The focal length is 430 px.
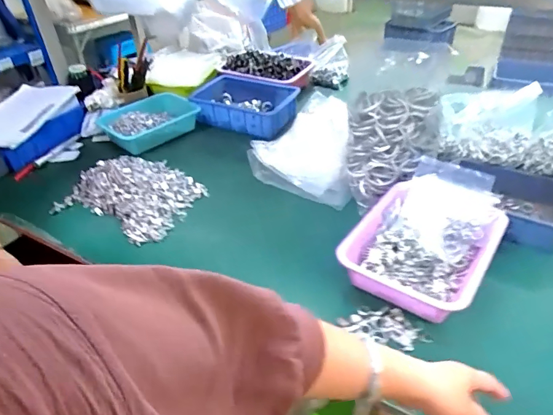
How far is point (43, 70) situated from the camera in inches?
85.59

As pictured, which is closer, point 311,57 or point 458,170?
point 458,170

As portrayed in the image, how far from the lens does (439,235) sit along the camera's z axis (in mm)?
814

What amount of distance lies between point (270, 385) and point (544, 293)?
58.3cm

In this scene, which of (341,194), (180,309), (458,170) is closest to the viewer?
(180,309)

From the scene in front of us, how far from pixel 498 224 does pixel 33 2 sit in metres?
1.234

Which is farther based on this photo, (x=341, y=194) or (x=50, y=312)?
(x=341, y=194)

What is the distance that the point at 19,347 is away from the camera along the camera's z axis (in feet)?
0.566

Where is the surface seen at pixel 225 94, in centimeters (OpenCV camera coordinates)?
(-16.0, -35.6, 135.1)

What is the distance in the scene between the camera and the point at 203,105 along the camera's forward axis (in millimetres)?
1195

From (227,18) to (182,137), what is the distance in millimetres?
476

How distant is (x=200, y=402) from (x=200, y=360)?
0.042 meters

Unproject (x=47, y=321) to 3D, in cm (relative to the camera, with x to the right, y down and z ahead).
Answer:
(-10.1, 5.0, 18.8)

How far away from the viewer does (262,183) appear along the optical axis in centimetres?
104.8

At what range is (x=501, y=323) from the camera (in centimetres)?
72.2

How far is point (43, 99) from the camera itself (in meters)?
1.117

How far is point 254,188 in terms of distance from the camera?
1041mm

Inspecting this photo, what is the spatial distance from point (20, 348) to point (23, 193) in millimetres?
1033

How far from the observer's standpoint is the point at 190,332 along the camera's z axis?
29.2 centimetres

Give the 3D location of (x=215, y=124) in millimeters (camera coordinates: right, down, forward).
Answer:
(-172, -237, 1217)

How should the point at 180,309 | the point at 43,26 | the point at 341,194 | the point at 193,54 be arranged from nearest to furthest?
the point at 180,309
the point at 341,194
the point at 43,26
the point at 193,54

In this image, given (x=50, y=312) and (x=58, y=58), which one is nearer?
(x=50, y=312)

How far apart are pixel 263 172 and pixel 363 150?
25.4 cm
